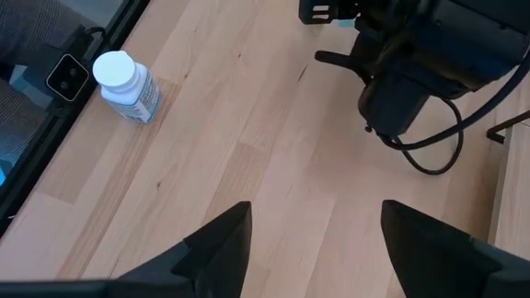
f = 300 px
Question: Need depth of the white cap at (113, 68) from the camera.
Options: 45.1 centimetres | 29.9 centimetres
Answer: 29.9 centimetres

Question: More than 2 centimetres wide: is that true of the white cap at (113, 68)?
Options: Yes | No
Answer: Yes

